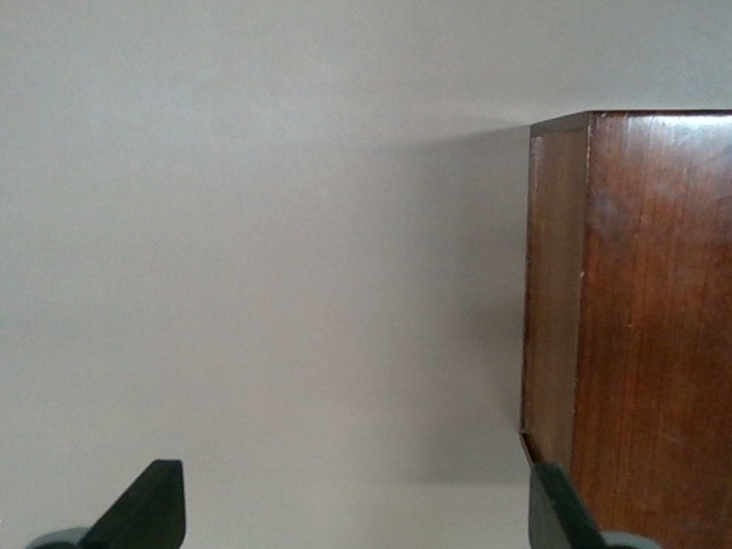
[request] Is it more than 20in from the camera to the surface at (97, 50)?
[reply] Yes.
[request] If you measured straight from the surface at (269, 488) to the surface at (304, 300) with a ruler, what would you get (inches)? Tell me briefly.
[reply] approx 9.3in
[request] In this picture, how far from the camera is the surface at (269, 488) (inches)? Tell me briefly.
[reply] Approximately 27.6in.
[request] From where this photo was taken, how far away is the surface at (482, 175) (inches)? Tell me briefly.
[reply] Somewhere near 24.0in.
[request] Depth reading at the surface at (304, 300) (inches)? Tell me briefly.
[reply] About 25.7in.
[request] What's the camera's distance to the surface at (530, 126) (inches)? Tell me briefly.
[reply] Estimated at 23.4in.
